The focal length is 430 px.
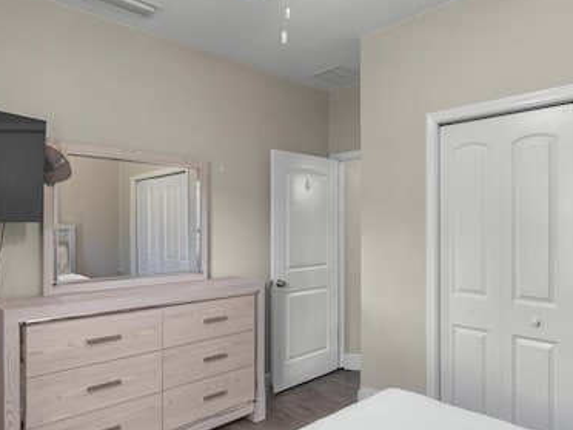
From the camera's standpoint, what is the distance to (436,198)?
262cm

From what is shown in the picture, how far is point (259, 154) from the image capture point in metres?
3.67

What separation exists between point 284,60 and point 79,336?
2.40m

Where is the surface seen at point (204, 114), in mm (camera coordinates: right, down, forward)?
(-602, -753, 3339)

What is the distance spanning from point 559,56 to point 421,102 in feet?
2.67

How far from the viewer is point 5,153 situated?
2.22m

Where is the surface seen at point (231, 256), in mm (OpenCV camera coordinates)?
(-414, 329, 3476)

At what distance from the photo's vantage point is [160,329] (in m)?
2.57

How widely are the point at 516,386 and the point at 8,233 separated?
2894 mm

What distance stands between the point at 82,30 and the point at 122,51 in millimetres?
246

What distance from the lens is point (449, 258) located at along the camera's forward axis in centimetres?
257

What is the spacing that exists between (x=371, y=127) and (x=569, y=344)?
5.88ft

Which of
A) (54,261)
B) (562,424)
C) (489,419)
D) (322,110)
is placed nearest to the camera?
(489,419)

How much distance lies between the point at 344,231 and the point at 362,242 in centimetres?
100

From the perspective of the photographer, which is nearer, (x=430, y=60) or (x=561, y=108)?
(x=561, y=108)

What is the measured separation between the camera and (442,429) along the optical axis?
146 cm

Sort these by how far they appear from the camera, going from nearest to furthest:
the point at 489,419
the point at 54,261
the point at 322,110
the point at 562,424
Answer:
1. the point at 489,419
2. the point at 562,424
3. the point at 54,261
4. the point at 322,110

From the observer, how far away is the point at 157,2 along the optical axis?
8.66 feet

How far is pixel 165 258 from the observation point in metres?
3.10

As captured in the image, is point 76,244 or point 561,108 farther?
point 76,244

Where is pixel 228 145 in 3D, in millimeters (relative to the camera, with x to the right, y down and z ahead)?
(-437, -546, 3478)

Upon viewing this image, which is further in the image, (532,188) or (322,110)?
(322,110)

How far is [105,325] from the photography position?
2.37 meters
